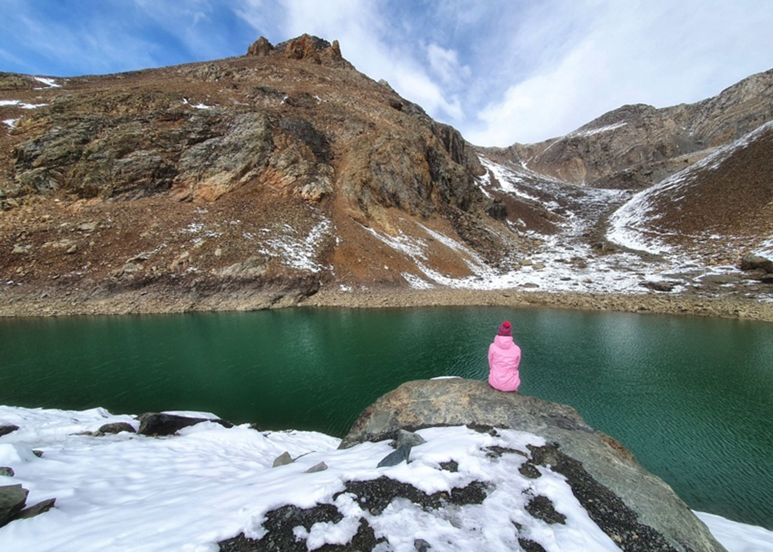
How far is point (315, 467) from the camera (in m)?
5.402
